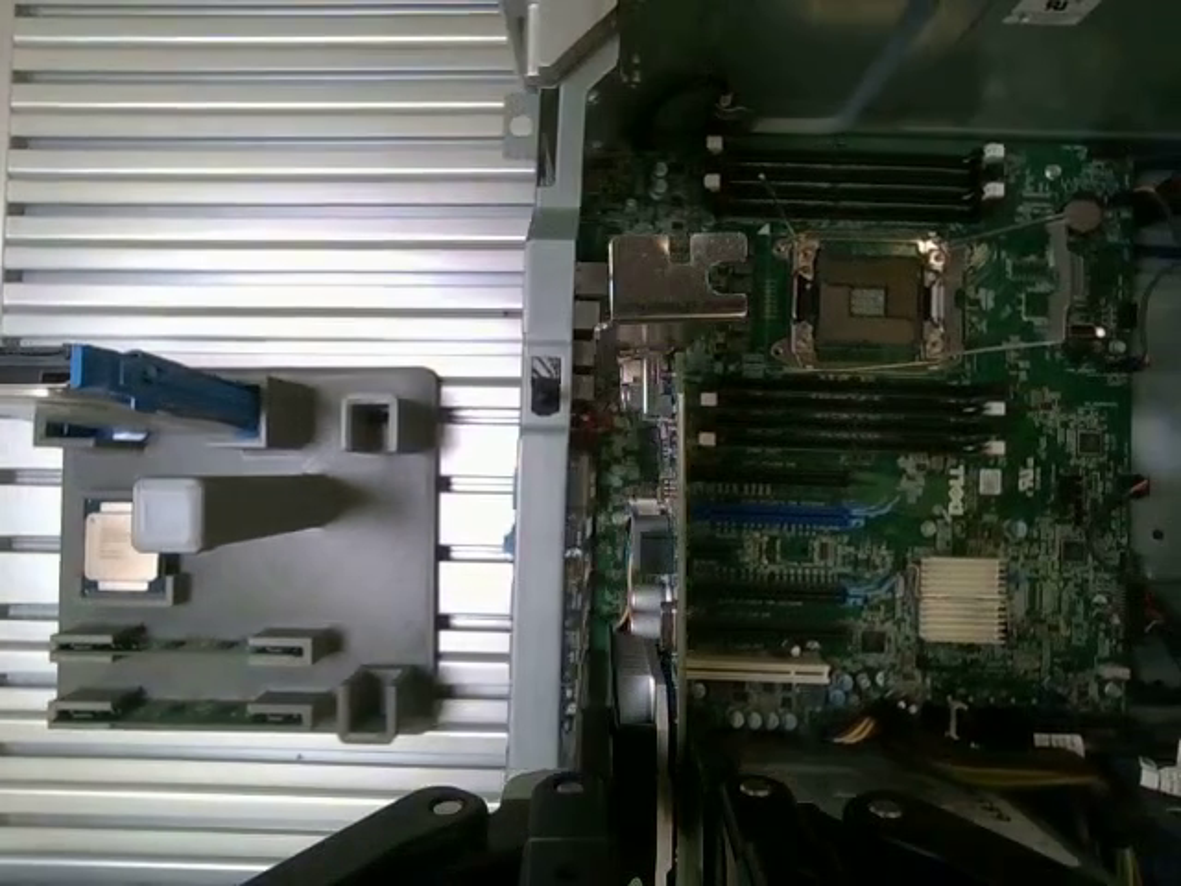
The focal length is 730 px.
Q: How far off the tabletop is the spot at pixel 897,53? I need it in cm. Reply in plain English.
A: Its height is 10cm.
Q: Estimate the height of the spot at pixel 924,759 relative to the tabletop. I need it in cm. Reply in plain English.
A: It's 8cm up.
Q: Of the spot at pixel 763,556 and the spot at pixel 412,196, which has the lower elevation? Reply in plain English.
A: It's the spot at pixel 412,196.
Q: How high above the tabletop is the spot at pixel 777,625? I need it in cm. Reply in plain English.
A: Its height is 2cm.
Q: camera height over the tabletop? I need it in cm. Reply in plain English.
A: It's 42cm up.
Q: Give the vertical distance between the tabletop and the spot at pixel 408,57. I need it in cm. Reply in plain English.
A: It's 0cm up.
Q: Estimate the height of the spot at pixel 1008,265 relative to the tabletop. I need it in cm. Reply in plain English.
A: Its height is 2cm.
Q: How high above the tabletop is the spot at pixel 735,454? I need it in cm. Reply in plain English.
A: It's 2cm up.
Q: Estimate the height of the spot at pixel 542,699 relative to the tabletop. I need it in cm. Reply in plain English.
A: Its height is 17cm.
